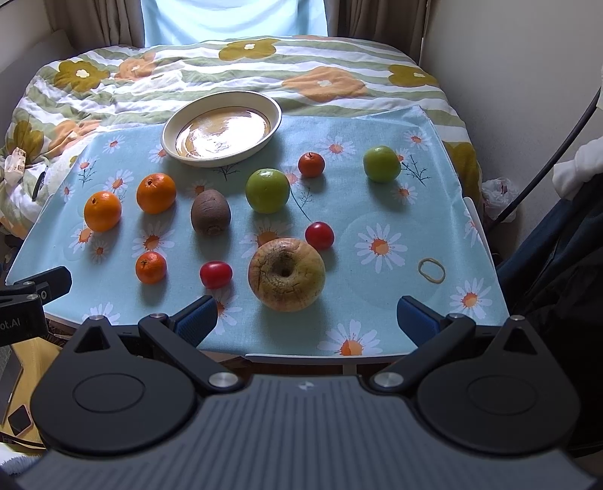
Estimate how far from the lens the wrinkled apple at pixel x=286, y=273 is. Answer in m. 0.256m.
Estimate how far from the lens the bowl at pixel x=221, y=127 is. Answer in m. 0.442m.
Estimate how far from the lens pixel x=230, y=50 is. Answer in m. 1.029m.
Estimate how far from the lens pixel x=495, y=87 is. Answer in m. 0.731m.
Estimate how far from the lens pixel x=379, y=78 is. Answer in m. 0.929m.
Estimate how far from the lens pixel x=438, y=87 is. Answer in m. 0.897m.
